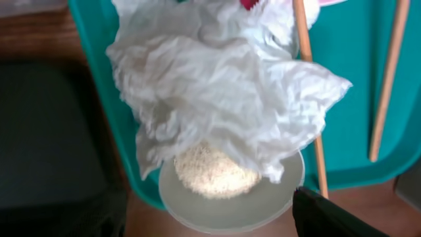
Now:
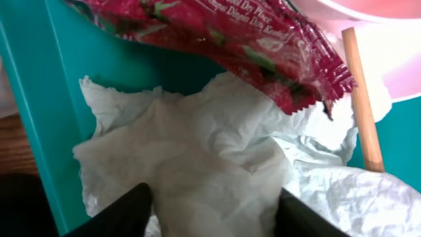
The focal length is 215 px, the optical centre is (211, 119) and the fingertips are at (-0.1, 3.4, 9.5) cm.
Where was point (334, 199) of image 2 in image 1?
[286, 83]
